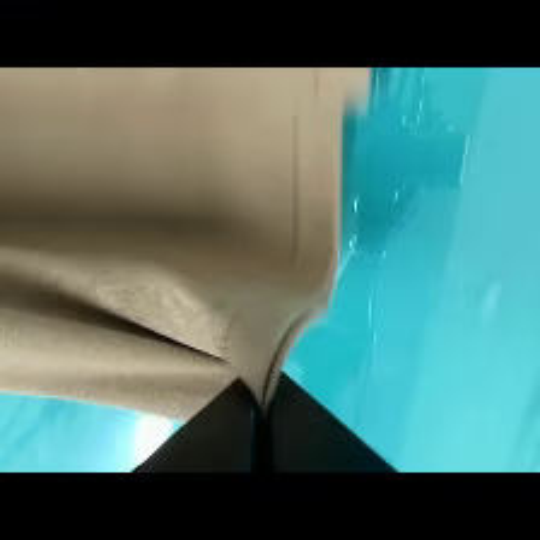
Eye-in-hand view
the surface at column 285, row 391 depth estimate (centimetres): 15
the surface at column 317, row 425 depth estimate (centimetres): 13
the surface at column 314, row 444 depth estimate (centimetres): 12
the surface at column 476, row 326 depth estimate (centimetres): 29
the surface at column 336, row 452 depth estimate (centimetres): 11
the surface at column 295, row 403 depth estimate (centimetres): 14
